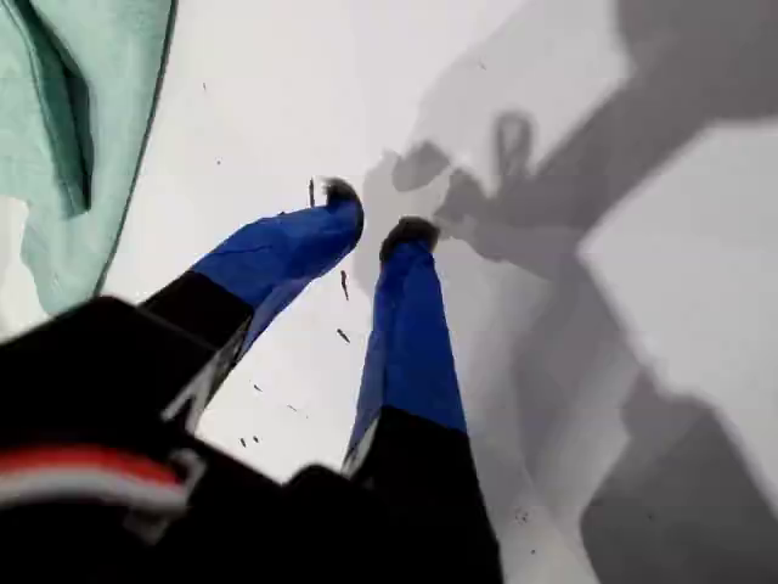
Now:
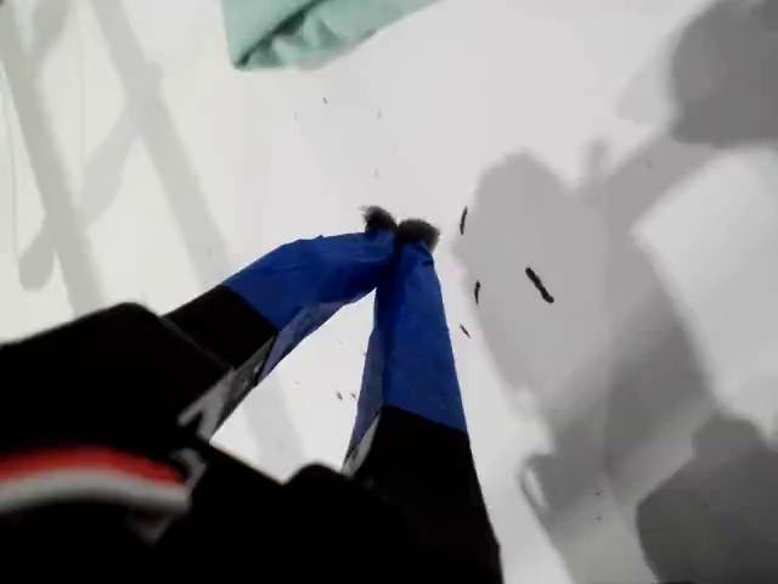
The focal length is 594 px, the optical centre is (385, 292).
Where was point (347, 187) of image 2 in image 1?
[199, 201]
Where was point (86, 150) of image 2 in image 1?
out of view
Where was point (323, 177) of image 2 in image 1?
[178, 195]
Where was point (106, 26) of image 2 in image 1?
out of view
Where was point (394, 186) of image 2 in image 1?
[240, 188]
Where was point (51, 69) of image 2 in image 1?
out of view
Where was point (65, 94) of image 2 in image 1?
out of view
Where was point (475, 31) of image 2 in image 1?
out of view
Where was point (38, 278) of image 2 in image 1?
out of view
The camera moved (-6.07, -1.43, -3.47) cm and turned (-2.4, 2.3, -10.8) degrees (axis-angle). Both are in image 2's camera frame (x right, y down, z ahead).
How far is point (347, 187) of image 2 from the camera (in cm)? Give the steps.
In image 1: (199, 201)
Lens distortion: small
Corrected for the turn = (199, 201) rotated by (2.4, -2.3, 10.8) degrees = (194, 138)
Parallax in x = 194 - 347 = -153 px
Pixels from centre = 194 - 385 = -191 px
Depth = (focal length * move right - pixels from centre * move ahead) / parallax = (594 * (-6.07) - (-191) * (-3.47)) / (-153) = (-3605.58 - 662.77) / (-153) = -4268.35 / (-153) = 27.9 cm
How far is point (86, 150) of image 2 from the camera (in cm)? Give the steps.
In image 1: out of view, so can't triangulate
Depth by eye ~ 44.2 cm
